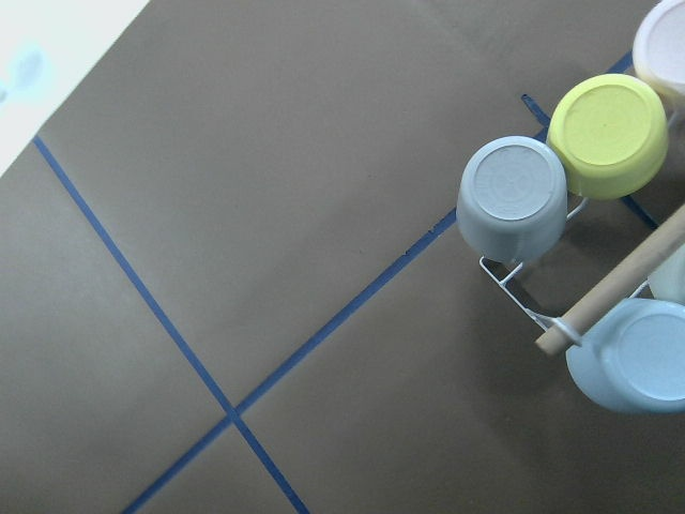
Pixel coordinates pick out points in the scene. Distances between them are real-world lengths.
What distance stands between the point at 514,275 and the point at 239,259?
265 mm

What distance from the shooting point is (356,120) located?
0.477 metres

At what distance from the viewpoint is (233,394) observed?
50.0cm

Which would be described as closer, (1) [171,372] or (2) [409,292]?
(2) [409,292]

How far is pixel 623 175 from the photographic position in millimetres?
276

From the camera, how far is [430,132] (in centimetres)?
45.7

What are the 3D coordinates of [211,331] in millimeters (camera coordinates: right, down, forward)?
(-135, 73, 511)

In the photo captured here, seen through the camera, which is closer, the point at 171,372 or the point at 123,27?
the point at 171,372

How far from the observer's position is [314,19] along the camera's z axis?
1.620 ft

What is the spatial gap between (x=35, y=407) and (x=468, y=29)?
24.13 inches

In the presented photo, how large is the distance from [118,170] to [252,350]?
25.3cm

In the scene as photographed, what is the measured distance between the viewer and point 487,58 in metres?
0.446

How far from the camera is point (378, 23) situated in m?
0.476

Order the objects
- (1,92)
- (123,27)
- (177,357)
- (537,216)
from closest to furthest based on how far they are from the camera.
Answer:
(537,216) < (177,357) < (123,27) < (1,92)

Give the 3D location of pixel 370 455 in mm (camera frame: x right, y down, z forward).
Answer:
(26, 180, 459)

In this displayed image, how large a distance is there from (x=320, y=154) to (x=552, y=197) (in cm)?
26.1

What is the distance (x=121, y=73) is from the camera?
0.556 meters

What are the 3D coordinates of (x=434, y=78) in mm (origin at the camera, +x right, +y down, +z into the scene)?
(84, -167, 458)

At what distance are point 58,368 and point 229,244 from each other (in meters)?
0.255

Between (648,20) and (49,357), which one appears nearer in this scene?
(648,20)

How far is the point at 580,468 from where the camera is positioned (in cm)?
40.9

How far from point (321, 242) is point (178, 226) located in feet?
0.530

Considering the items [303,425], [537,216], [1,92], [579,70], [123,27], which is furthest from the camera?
[1,92]
